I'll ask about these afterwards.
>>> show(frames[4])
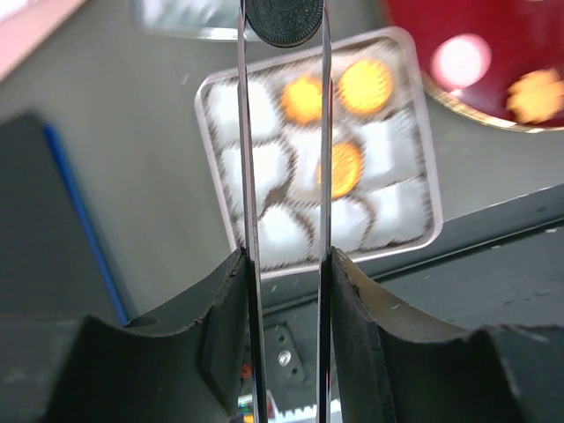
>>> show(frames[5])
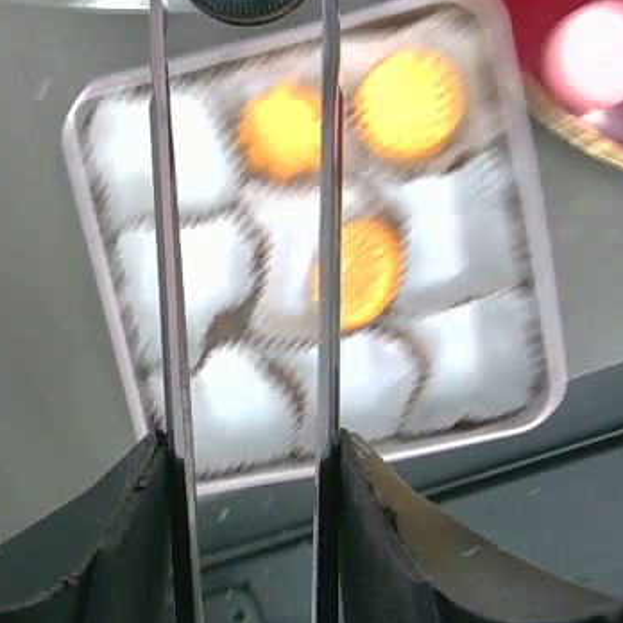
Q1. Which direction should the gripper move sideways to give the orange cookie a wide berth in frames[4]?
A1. Left

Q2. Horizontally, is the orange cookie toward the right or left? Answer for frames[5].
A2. Right

